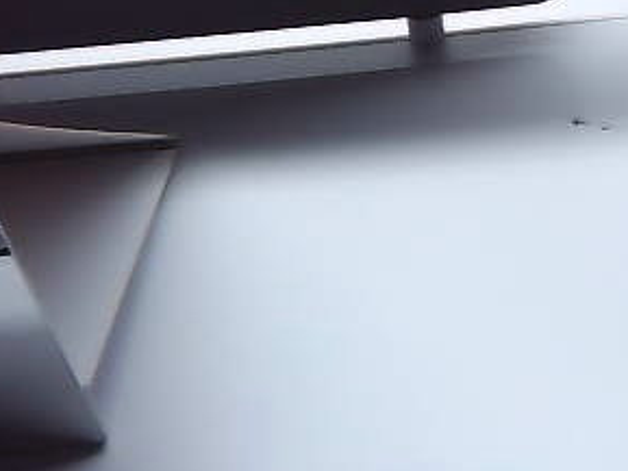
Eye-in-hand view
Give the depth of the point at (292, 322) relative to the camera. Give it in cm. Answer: About 48.6cm.
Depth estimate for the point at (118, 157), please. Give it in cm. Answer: About 60.3cm.
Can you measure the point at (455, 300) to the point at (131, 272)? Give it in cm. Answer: About 17.3cm.
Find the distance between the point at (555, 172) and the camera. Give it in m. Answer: About 0.532m.
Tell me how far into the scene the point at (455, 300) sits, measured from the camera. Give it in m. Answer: About 0.477m.
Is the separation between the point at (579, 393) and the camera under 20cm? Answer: Nope.
